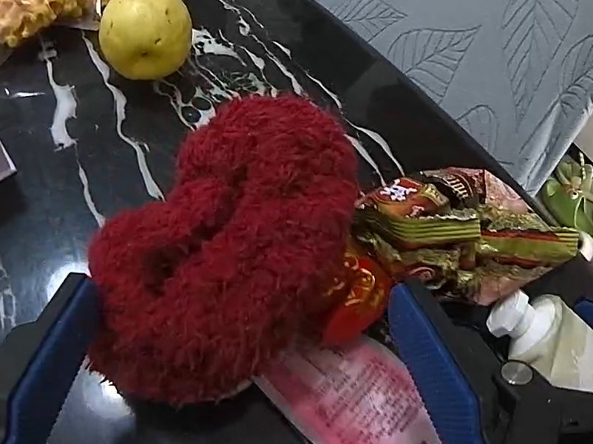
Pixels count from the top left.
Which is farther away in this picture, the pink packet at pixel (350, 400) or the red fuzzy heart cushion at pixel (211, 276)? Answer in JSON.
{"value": "pink packet"}
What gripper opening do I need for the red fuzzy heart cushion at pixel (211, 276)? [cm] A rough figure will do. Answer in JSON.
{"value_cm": 5}
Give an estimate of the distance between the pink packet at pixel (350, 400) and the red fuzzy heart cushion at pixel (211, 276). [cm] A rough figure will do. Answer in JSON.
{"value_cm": 8}
